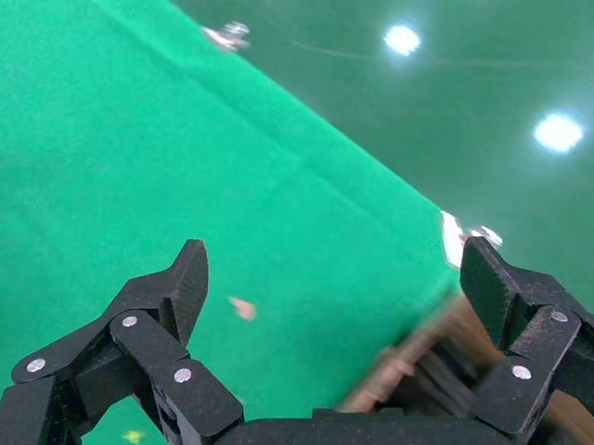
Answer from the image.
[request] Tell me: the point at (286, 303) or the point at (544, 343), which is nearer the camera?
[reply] the point at (544, 343)
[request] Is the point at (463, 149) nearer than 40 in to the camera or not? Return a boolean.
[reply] true
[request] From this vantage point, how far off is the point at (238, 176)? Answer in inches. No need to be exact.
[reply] 21 in
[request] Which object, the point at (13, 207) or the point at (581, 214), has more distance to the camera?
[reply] the point at (13, 207)
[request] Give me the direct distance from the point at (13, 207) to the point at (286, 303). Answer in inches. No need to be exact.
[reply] 15 in
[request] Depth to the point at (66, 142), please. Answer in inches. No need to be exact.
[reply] 23 in
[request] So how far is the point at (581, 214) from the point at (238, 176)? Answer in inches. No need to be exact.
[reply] 17 in
